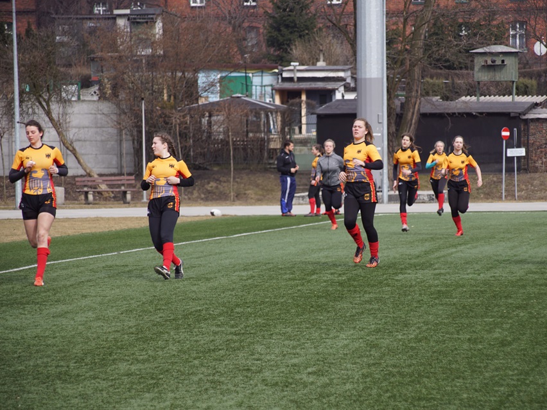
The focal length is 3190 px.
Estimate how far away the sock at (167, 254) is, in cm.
3460.0
